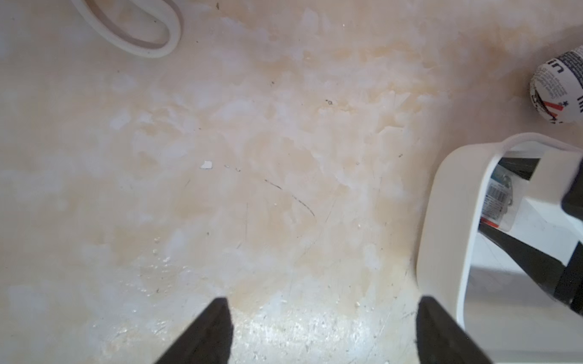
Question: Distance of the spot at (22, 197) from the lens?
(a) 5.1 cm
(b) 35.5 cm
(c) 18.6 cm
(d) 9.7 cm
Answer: c

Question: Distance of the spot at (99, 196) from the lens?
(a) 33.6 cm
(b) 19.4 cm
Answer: b

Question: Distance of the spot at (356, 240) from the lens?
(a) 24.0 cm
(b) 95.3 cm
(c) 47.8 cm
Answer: a

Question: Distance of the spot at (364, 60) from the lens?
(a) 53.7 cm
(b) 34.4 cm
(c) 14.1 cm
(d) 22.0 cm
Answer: d

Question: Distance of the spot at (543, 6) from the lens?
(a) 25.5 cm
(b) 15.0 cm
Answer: a

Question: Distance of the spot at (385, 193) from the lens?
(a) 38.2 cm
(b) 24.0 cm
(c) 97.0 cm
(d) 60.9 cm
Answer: b

